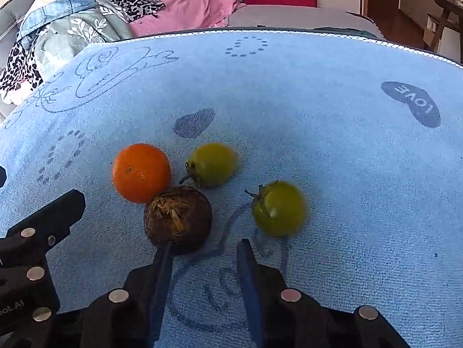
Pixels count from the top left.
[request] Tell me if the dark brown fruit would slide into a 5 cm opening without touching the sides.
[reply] Yes
